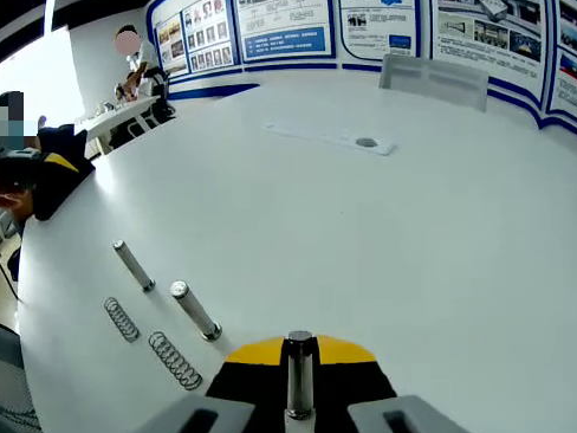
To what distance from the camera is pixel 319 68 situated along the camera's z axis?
2.043 m

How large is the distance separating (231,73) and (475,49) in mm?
2685

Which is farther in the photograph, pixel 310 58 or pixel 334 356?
pixel 310 58

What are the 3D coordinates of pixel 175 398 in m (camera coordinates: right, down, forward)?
(-0.080, 0.124, 0.126)

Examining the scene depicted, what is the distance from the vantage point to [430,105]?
2.066ft

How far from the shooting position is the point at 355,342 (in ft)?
0.497

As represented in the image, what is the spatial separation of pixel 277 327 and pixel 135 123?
239.2cm

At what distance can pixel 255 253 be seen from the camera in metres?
0.230

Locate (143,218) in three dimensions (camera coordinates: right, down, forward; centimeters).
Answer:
(-19.9, 0.2, 30.1)

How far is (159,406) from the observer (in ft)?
0.390

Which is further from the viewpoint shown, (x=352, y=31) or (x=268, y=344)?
(x=352, y=31)

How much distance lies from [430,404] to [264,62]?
2894 mm

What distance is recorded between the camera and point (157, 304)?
0.630 ft

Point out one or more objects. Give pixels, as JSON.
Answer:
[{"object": "pin", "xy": [298, 377]}]

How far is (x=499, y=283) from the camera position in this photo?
159 millimetres

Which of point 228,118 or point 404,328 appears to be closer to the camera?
point 404,328

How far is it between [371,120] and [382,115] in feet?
0.173

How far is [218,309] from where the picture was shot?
18.6 cm
